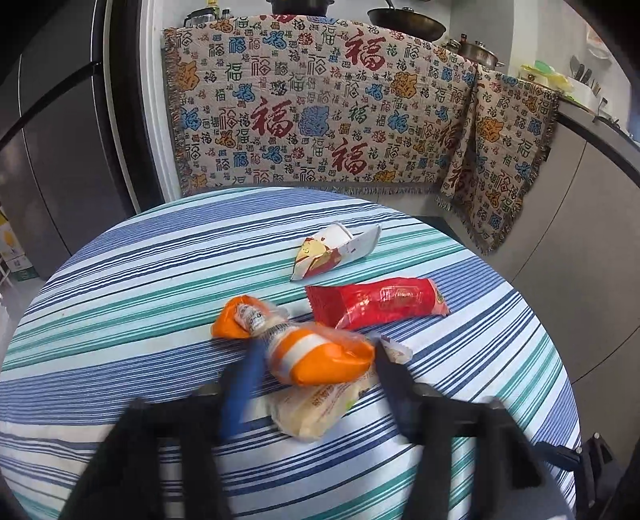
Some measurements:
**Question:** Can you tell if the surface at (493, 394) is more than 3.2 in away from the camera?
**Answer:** Yes

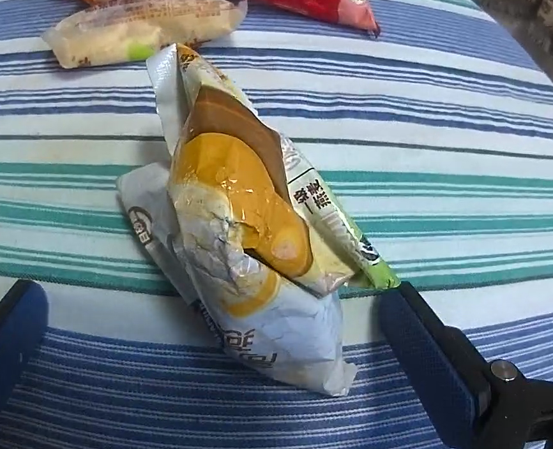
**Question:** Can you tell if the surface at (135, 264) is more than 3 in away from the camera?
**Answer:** Yes

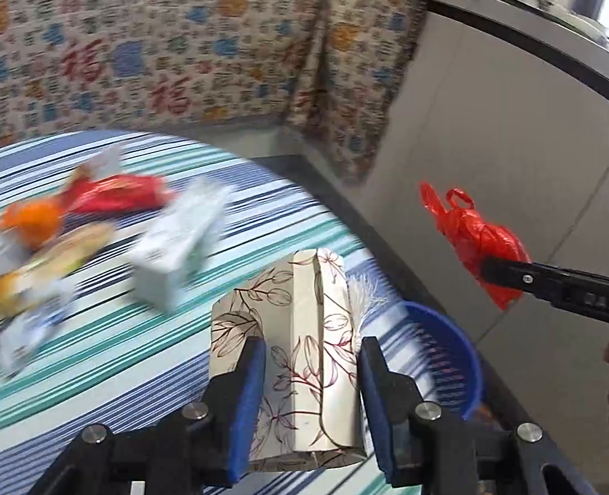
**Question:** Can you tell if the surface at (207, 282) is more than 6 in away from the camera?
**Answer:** Yes

